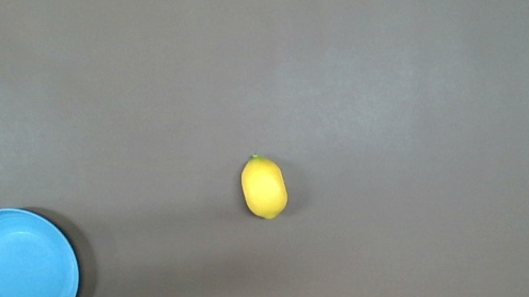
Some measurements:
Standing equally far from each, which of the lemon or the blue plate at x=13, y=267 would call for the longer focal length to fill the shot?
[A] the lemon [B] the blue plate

A

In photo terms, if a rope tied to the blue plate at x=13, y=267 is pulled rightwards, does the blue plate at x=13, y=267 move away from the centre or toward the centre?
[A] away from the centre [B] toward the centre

B

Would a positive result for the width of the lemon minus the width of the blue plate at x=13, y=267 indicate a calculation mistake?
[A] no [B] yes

B

